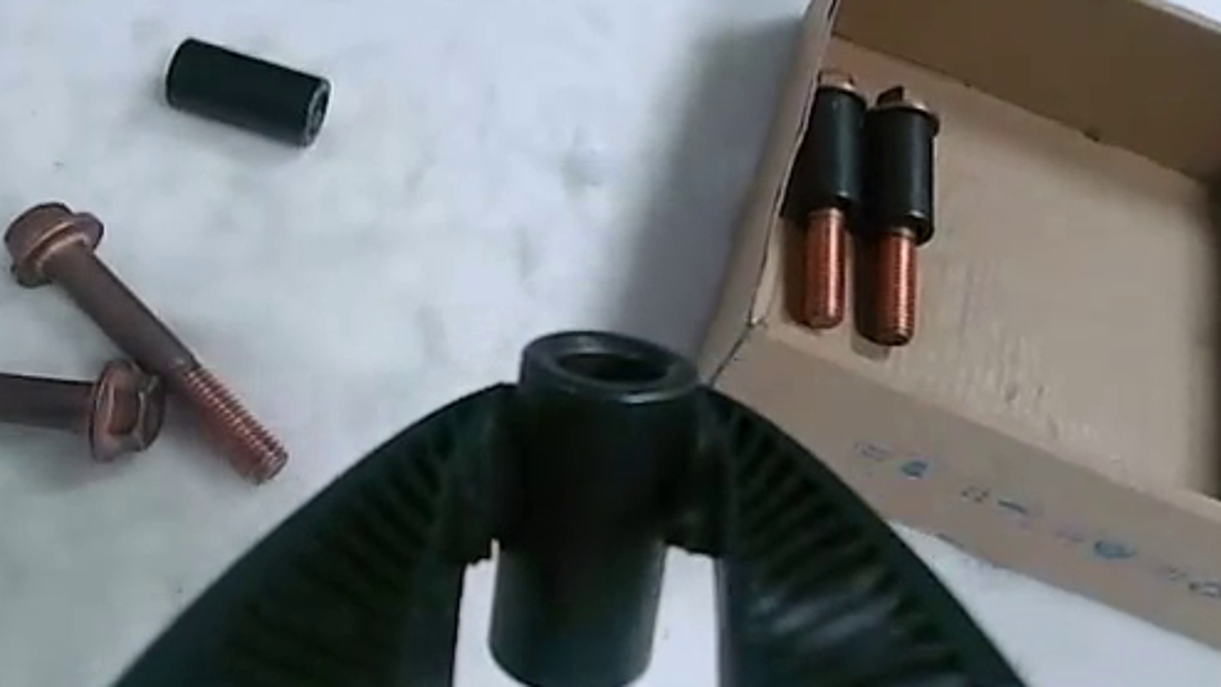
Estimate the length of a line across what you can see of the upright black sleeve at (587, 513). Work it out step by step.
Actual size ~ 1.8 cm
Opposite edges: (504, 506), (674, 522)
Apparent size = sqrt((674 - 504)**2 + (522 - 506)**2) = 171 px
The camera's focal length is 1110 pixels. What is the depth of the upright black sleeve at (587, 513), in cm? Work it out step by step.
Depth = focal length * actual size / apparent size = 1110 * 1.8 / 171 = 11.7 cm
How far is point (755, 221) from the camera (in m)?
0.260
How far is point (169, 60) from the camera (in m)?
0.271
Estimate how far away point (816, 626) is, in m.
0.091
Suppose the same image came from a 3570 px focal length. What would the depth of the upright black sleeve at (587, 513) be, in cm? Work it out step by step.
Depth = focal length * actual size / apparent size = 3570 * 1.8 / 171 = 37.6 cm
